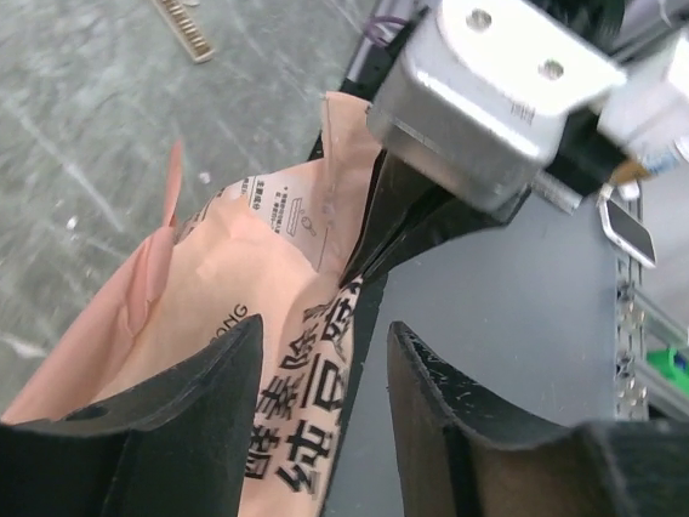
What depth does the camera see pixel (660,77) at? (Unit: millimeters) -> 97 mm or so.
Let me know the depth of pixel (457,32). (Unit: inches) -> Somewhere near 4.1 in.
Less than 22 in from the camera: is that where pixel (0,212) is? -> Yes.
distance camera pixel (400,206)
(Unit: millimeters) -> Estimated at 201 mm.
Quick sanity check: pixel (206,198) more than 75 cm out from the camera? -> No.
